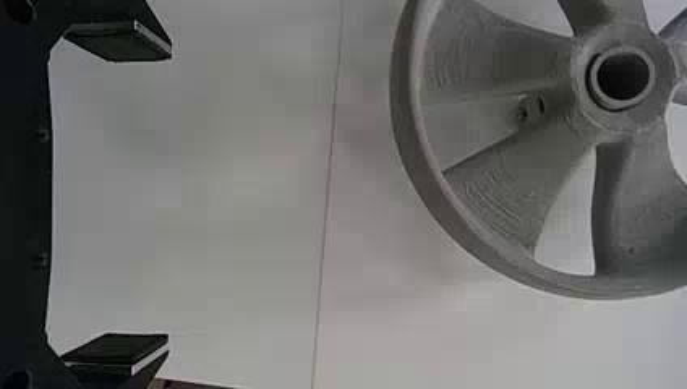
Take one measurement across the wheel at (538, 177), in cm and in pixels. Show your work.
True size ≈ 17.0 cm
Edge pixels: (538, 29), (538, 287)
Apparent size = 287 - 29 = 258 px
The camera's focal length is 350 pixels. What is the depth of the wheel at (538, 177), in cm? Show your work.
Depth = focal length * true size / apparent size = 350 * 17.0 / 258 = 23.1 cm
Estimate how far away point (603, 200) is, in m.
0.252
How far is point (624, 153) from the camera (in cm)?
23.2
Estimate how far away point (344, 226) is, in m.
0.347
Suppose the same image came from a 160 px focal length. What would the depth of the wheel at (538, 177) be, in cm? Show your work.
Depth = focal length * true size / apparent size = 160 * 17.0 / 258 = 10.5 cm
